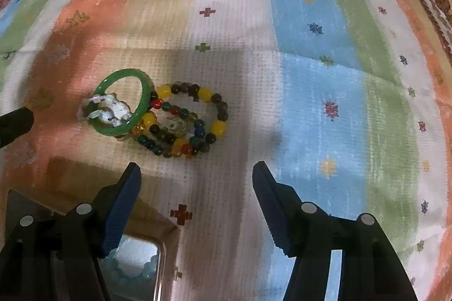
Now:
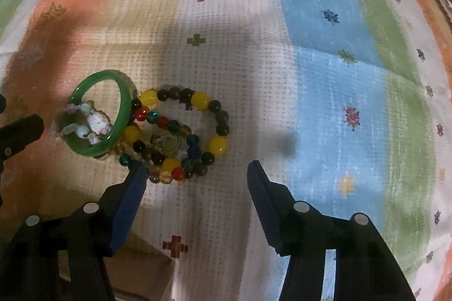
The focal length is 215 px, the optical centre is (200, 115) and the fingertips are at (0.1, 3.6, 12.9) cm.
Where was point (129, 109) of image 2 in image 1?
[147, 100]
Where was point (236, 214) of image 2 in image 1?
[233, 184]
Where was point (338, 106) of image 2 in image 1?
[318, 100]
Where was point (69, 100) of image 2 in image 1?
[95, 92]
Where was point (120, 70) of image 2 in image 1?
[140, 69]
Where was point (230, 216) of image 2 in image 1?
[228, 185]
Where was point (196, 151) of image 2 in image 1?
[201, 133]
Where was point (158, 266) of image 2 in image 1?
[166, 228]
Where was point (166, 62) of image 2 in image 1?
[178, 64]
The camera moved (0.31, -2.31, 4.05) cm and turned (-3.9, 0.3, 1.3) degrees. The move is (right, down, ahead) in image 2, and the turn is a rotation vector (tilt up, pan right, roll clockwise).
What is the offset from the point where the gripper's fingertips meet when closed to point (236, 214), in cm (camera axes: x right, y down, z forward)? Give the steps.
Same point in image 1: (233, 184)
Lens distortion: too large to triangulate
Depth ≈ 13.8 cm
Right of the camera ≈ 2.5 cm
Down from the camera ≈ 7.0 cm
From the fingertips = (right, down, depth) - fingertips = (2.5, 7.0, 13.8) - (0.1, 3.6, 12.9) = (2.4, 3.4, 0.9) cm
Between the fingers? no
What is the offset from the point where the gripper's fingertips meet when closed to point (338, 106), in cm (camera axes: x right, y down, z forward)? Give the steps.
Same point in image 1: (318, 100)
Lens distortion: too large to triangulate
Depth ≈ 15.4 cm
Right of the camera ≈ 11.7 cm
Down from the camera ≈ -0.7 cm
From the fingertips = (right, down, depth) - fingertips = (11.7, -0.7, 15.4) - (0.1, 3.6, 12.9) = (11.6, -4.3, 2.5) cm
Between the fingers? no
